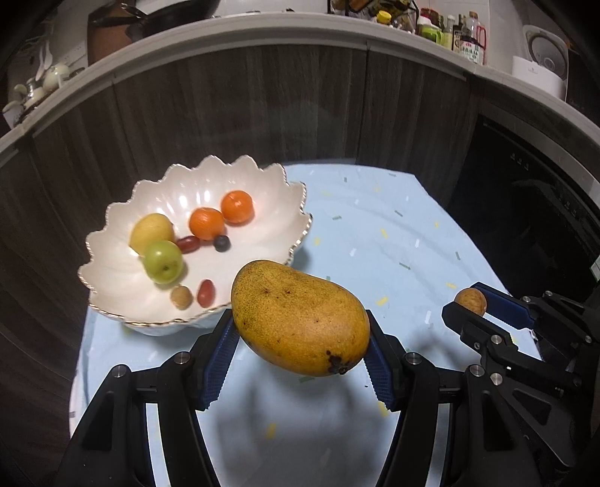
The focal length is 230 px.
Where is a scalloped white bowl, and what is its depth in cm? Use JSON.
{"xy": [122, 291], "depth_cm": 20.7}
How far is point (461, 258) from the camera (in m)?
0.260
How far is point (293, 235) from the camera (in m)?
0.236
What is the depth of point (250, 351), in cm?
19.6
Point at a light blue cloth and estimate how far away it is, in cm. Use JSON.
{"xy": [382, 239], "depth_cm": 29.2}
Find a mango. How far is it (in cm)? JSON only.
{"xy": [300, 321], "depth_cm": 8.9}
